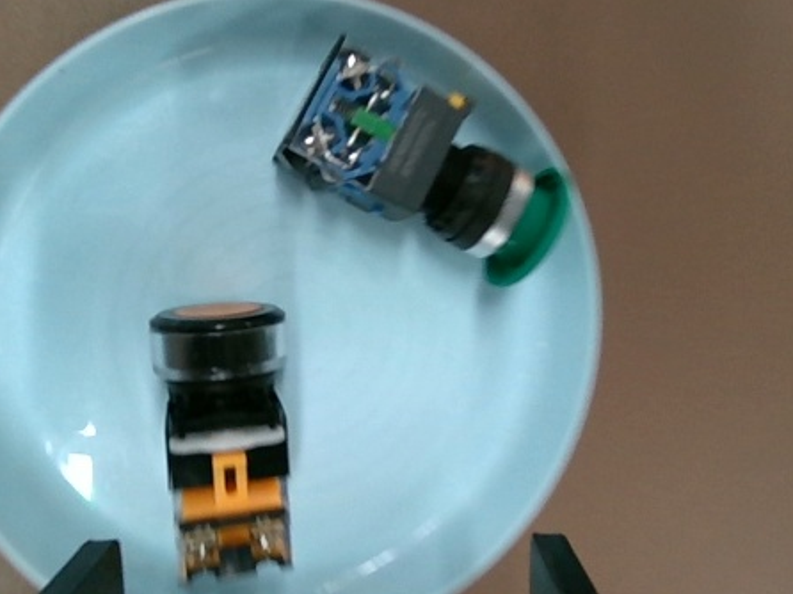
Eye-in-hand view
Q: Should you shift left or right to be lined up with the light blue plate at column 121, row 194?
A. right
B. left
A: B
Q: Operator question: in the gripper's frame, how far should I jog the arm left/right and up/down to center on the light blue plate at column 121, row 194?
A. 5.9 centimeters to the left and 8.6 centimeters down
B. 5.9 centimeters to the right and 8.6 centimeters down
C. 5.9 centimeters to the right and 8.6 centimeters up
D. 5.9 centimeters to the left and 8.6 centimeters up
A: D
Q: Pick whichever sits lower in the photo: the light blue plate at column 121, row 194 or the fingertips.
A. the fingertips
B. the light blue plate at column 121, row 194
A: A
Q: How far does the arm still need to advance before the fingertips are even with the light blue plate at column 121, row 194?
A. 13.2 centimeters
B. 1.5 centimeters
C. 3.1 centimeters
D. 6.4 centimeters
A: C
